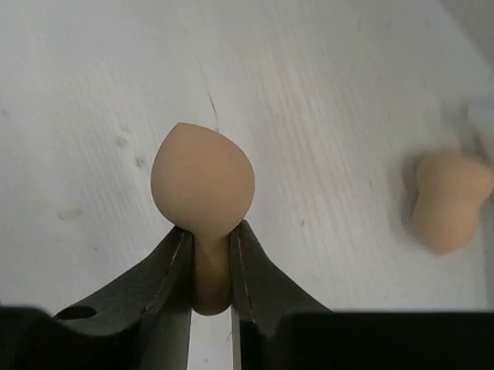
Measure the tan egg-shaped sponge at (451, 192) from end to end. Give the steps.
Actual size ≈ 5.9 cm
Edges: (437, 254), (460, 155)
Apparent size = √((460 − 437)² + (254 − 155)²) = 102 px
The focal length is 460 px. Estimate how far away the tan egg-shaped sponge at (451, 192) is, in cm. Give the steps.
Distance from the camera = focal length × actual size ÷ apparent size = 460 × 5.9 ÷ 102 = 26.6 cm
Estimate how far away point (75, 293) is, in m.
0.287
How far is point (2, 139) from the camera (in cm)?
27.9
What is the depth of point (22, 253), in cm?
28.4
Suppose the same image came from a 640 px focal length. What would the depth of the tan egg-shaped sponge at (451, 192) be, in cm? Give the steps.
Distance from the camera = focal length × actual size ÷ apparent size = 640 × 5.9 ÷ 102 = 37.0 cm
